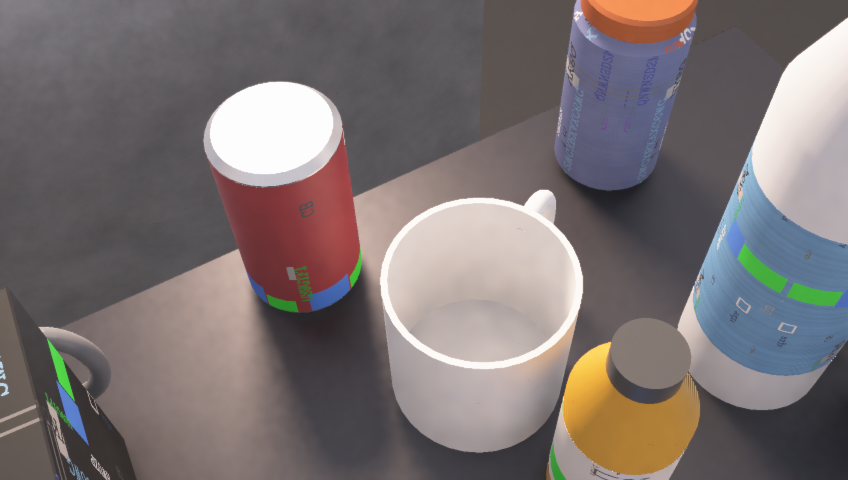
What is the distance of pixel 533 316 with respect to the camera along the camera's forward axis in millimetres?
492

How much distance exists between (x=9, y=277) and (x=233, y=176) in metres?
0.65

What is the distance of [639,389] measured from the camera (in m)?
0.33

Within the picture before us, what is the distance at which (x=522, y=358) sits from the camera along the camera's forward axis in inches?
15.11

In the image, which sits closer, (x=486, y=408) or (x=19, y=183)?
(x=486, y=408)

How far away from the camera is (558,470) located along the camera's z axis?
1.356 ft

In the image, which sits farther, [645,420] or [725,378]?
[725,378]

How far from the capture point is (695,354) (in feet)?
1.53

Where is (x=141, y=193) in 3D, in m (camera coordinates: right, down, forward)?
(-0.300, -0.049, 0.956)

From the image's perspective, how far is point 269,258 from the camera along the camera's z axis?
460 millimetres

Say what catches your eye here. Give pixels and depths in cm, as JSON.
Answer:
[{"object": "bottle", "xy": [627, 407], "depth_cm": 34.6}, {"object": "can", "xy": [287, 193], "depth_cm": 41.6}]

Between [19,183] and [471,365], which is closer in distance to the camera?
[471,365]

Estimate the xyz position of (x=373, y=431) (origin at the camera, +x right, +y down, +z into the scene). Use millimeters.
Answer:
(-26, 99, 466)

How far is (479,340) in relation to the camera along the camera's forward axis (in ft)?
1.61

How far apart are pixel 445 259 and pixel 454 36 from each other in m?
0.61

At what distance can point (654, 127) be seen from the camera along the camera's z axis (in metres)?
0.51

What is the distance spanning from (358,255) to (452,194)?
8.1 cm

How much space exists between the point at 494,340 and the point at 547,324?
31 mm
